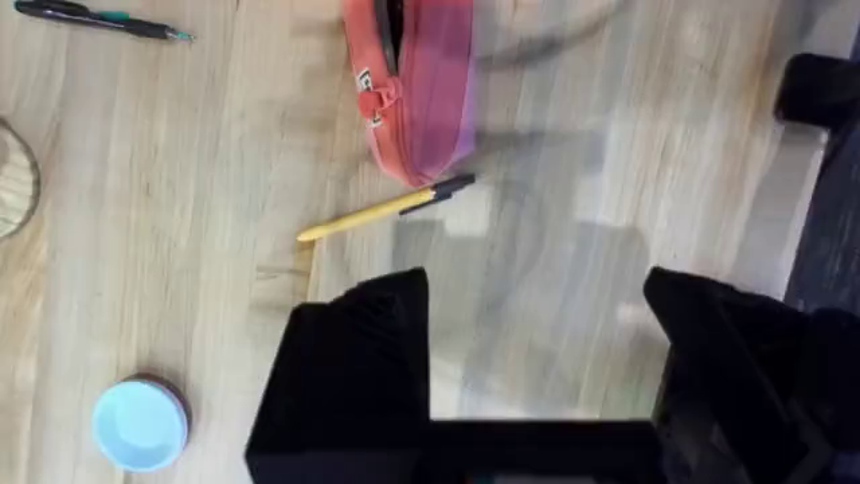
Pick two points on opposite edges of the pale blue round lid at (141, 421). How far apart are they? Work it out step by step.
Physical size: about 8.1 cm
Edge pixels: (107, 388), (177, 457)
Size in the image = sqrt((177 - 107)^2 + (457 - 388)^2) = 98 px
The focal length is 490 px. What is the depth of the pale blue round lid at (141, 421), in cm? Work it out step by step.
Depth = focal length * physical size / size in the image = 490 * 8.1 / 98 = 40.5 cm
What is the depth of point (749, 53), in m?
0.349
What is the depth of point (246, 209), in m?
0.395
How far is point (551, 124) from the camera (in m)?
0.367
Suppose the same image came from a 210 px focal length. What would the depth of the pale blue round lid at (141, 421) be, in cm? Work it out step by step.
Depth = focal length * physical size / size in the image = 210 * 8.1 / 98 = 17.4 cm
